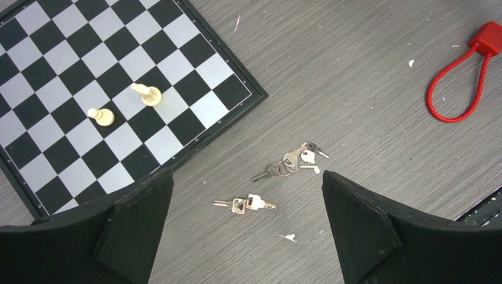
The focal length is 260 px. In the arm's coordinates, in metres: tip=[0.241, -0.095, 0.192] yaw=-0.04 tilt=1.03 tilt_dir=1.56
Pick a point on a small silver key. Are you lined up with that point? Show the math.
Small silver key: at (272, 170)
Spot straight below the gripper: (253, 179)
Error right in the image ≈ 0.024 m
Error up in the image ≈ 0.012 m
Image right, in the arm's axes = (cos(yaw), sin(yaw)) = (cos(-0.04), sin(-0.04)) = (0.999, -0.040)
Image up, in the arm's axes = (-sin(yaw), cos(yaw)) = (0.040, 0.999)
Move = error right * image right + error up * image up = 0.024 * (0.999, -0.040) + 0.012 * (0.040, 0.999) = (0.024, 0.011) m
Goal = tip + move = (0.241, -0.095) + (0.024, 0.011) = (0.265, -0.084) m
Length of the move = sqrt(0.024^2 + 0.011^2) = 0.026 m
Lined up (within 0.02 m)? 0.026 >= 0.02, so no
